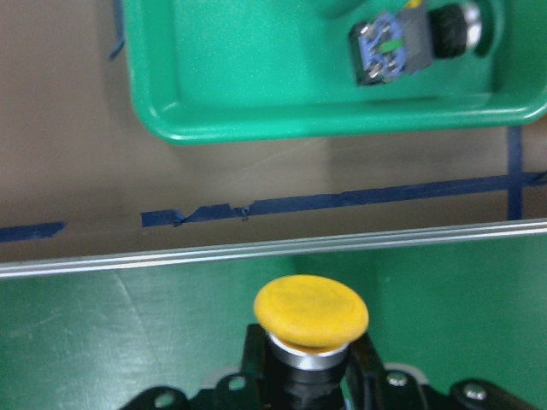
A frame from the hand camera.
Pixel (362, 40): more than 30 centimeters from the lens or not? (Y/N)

N

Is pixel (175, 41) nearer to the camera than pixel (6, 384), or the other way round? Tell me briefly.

Checking pixel (6, 384) against pixel (175, 41), the one with less depth is pixel (6, 384).

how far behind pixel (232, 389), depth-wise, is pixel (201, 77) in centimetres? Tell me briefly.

In this image, pixel (201, 77) is behind pixel (232, 389) by roughly 13.8 centimeters.

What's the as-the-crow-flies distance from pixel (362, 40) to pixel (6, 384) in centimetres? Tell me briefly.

From pixel (362, 40) to pixel (6, 384) it is 26.6 centimeters.

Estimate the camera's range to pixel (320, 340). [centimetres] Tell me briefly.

Relative to the camera, pixel (320, 340) sits at a depth of 13.6 centimeters.

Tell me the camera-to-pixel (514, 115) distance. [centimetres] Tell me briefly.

In camera coordinates, pixel (514, 115) has a depth of 23.1 centimeters.

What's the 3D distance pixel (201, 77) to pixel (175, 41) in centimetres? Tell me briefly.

The distance from pixel (201, 77) to pixel (175, 41) is 2.6 centimeters.

